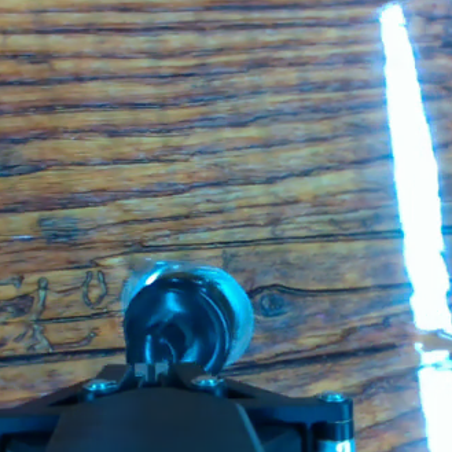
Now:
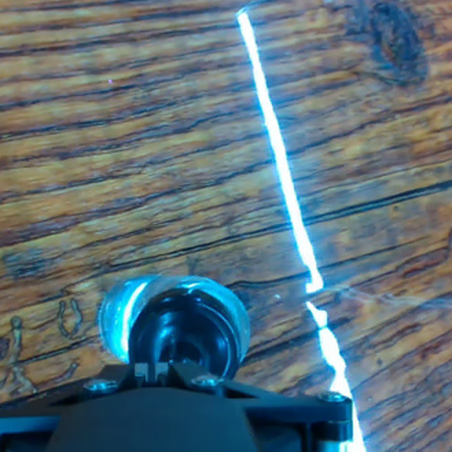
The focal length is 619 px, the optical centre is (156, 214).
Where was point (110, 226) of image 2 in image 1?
[148, 207]
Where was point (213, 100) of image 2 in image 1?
[278, 98]
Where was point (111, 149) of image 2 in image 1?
[161, 133]
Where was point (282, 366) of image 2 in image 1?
[310, 379]
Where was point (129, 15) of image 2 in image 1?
[201, 5]
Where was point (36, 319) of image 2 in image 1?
[62, 284]
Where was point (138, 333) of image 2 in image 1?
[133, 308]
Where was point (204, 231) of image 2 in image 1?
[245, 228]
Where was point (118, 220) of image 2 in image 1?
[158, 203]
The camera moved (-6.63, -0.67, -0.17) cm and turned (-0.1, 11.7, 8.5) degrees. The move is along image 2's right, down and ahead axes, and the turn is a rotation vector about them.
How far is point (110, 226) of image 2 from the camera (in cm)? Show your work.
Match in image 1: (148, 207)
Lens distortion: small
With the camera's turn undone = (148, 207) rotated by (0.1, -11.7, -8.5) degrees = (19, 217)
Disparity in x = 19 - 110 = -91 px
Pixels from centre = 19 - 156 = -137 px
Depth = (focal length * move right - pixels from centre * move ahead) / disparity = (619 * (-6.63) - (-137) * (-0.17)) / (-91) = (-4103.97 - 23.29) / (-91) = -4127.26 / (-91) = 45.4 cm
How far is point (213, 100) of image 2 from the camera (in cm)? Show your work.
Match in image 1: (278, 98)
Lens distortion: small
With the camera's turn undone = (278, 98) rotated by (0.1, -11.7, -8.5) degrees = (132, 92)
Disparity in x = 132 - 213 = -81 px
Pixels from centre = 132 - 156 = -24 px
Depth = (focal length * move right - pixels from centre * move ahead) / disparity = (619 * (-6.63) - (-24) * (-0.17)) / (-81) = (-4103.97 - 4.08) / (-81) = -4108.05 / (-81) = 50.7 cm
